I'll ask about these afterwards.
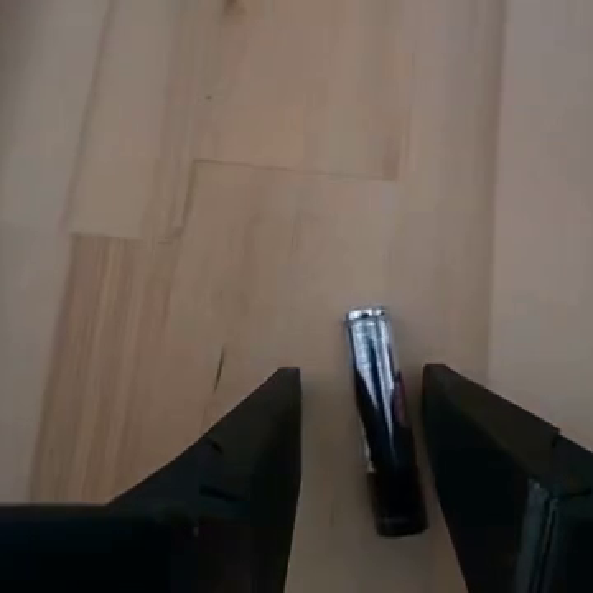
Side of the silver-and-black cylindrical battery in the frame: right.
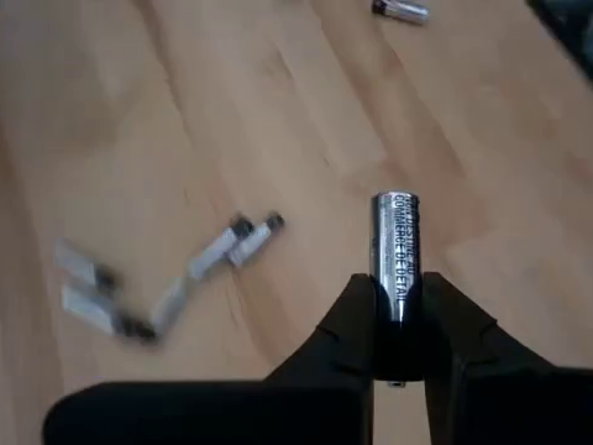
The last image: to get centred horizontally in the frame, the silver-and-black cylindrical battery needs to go left.
